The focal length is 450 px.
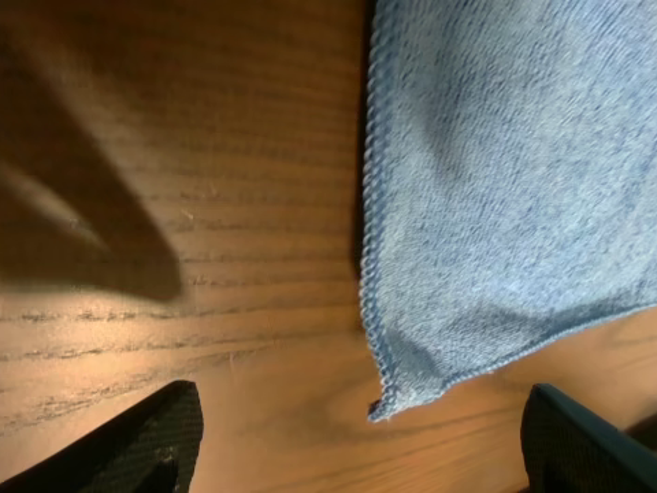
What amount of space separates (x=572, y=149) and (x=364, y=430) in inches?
5.24

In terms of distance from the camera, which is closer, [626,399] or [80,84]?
[80,84]

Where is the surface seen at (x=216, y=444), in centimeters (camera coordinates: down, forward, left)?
(6.4, 14.6, 3.6)

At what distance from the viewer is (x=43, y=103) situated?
79 mm

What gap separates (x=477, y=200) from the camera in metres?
0.13

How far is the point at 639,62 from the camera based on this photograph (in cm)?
13.2

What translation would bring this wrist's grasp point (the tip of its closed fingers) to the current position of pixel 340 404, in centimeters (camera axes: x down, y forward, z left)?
(2.5, 7.1, 0.1)

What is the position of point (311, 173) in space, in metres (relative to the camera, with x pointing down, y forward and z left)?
(-0.018, 0.109, 0.004)

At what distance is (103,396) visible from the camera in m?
0.12

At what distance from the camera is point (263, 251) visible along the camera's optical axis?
0.12m

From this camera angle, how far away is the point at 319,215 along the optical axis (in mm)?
117

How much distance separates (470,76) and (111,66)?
81 millimetres

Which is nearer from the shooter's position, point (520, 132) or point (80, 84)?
point (80, 84)

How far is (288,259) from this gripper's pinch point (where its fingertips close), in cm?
4.2

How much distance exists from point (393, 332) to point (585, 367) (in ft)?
0.61

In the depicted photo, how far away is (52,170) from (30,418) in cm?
6.4

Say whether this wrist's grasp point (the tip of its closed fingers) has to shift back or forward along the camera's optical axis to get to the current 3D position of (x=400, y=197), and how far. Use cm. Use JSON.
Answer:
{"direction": "forward", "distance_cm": 2.6}

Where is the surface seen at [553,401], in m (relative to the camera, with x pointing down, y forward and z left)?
(0.029, 0.079, -0.042)

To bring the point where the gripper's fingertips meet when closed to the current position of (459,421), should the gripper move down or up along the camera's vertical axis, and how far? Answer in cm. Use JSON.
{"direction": "down", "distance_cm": 5.4}

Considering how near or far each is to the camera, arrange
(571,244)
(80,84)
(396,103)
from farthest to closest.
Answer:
(571,244) > (396,103) > (80,84)

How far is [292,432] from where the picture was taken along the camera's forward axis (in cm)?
16.1

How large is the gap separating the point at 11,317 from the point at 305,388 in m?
0.09

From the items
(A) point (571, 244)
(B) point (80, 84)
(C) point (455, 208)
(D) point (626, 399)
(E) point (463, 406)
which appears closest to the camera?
(B) point (80, 84)

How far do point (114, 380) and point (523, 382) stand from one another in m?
0.20

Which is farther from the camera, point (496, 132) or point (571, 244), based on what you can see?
point (571, 244)

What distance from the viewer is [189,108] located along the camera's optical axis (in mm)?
90

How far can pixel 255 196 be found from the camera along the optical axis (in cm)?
10.6
